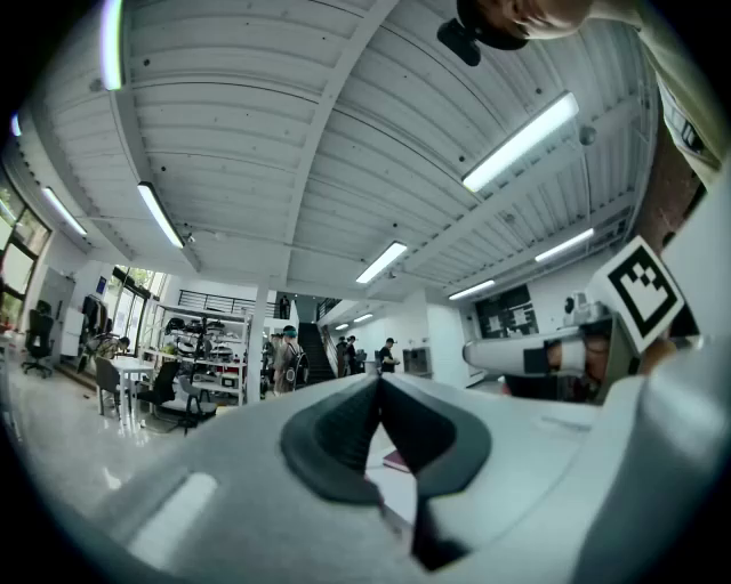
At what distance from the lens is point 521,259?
284.5 cm

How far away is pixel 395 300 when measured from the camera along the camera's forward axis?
4673 millimetres

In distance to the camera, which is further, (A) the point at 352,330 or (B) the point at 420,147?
(A) the point at 352,330

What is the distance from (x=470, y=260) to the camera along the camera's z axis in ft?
10.48

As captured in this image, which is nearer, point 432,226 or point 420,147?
point 420,147

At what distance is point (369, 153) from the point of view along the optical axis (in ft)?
4.36

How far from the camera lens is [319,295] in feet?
12.66

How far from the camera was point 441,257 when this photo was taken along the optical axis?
3069 millimetres

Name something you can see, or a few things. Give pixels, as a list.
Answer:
- staircase [315, 351]

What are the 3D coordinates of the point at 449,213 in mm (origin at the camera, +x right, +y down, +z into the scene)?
(1023, -995, 2065)

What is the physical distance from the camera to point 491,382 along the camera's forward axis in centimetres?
396.2

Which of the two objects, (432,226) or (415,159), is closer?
(415,159)

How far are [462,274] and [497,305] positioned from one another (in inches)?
79.43

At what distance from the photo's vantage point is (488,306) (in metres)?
4.76

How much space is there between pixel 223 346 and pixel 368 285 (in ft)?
10.53

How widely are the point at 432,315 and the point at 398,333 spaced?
1.08 metres

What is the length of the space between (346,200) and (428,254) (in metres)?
1.56

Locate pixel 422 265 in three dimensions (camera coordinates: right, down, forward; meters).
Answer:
(0.992, -0.471, 3.322)
